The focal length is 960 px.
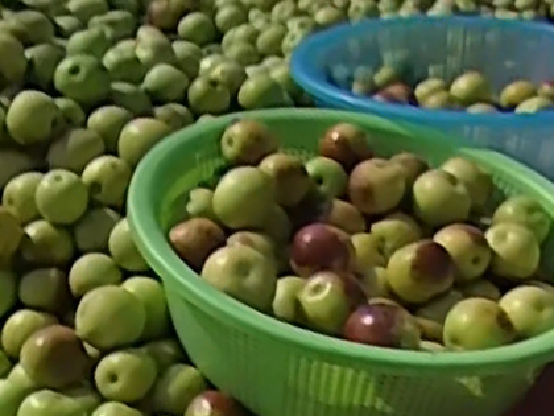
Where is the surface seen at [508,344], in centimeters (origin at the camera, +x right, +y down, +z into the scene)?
(11.3, 6.6, 46.2)

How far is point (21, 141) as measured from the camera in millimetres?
652

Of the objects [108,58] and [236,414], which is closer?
[236,414]

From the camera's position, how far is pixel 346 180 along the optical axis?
0.63m

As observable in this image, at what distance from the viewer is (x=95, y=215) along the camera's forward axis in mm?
621

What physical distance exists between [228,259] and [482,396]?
14.6cm

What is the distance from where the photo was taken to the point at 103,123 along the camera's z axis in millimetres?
692

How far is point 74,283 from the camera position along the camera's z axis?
589mm

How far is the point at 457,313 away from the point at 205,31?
27.34 inches

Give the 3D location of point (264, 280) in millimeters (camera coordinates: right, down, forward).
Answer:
(-6, 37, 493)

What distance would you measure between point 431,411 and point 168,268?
15.1 centimetres

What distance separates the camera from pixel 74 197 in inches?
23.95

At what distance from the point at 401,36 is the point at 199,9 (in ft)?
0.84

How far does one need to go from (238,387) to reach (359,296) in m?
0.08

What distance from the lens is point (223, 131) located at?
0.65 m

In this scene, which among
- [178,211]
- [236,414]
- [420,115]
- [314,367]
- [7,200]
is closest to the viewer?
[314,367]

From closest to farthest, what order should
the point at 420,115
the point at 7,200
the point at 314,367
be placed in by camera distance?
1. the point at 314,367
2. the point at 7,200
3. the point at 420,115

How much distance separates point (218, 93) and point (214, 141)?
0.15 m

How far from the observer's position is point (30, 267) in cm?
60.0

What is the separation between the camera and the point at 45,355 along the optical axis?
0.53 m

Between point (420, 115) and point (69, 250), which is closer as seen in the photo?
point (69, 250)

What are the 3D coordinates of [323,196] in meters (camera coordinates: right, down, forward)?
(0.031, -0.008, 0.631)

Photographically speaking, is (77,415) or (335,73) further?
(335,73)
